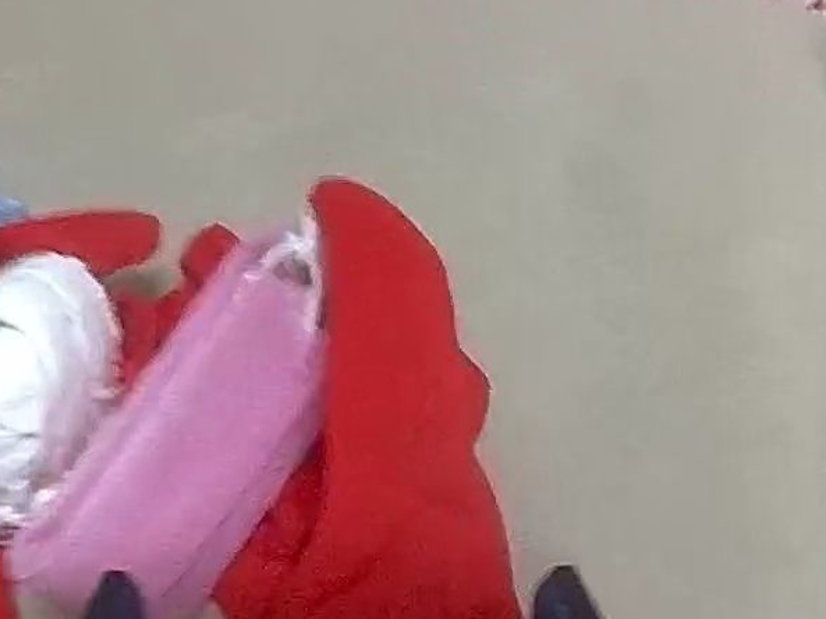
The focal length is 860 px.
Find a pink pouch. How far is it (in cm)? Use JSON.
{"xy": [172, 476], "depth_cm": 15.7}
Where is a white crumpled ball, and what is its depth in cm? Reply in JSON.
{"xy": [25, 392], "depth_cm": 15.4}
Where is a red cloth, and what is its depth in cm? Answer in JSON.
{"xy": [380, 601], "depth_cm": 14.7}
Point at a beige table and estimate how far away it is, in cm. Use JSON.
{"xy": [687, 280], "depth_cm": 21.1}
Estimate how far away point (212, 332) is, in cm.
16.2
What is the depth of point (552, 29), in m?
0.31
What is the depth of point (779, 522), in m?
0.16
